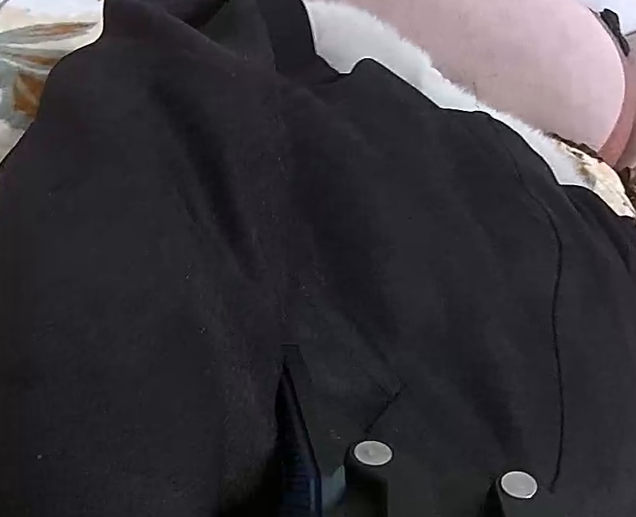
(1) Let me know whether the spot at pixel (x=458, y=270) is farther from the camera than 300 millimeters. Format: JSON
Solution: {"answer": false}
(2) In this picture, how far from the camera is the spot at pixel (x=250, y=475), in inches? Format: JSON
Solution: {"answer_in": 3.8}
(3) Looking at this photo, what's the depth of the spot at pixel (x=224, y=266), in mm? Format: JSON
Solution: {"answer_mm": 130}
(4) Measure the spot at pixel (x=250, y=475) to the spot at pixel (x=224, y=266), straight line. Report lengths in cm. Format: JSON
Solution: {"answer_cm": 5.7}
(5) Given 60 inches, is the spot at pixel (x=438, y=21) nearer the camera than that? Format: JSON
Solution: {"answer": true}
